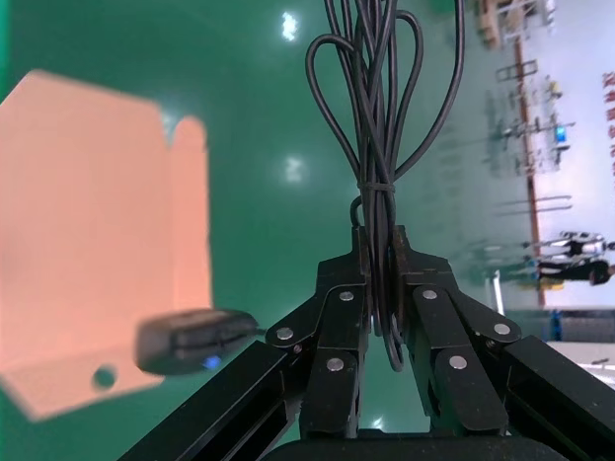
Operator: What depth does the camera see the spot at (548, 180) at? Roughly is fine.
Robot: Its depth is about 17 ft.
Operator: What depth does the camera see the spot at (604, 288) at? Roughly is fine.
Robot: Its depth is about 15 ft.
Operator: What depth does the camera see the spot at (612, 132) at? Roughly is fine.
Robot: Its depth is about 16 ft.
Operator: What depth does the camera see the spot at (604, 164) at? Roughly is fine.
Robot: Its depth is about 16 ft.
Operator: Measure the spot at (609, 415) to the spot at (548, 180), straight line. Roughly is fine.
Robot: Approximately 19 ft.
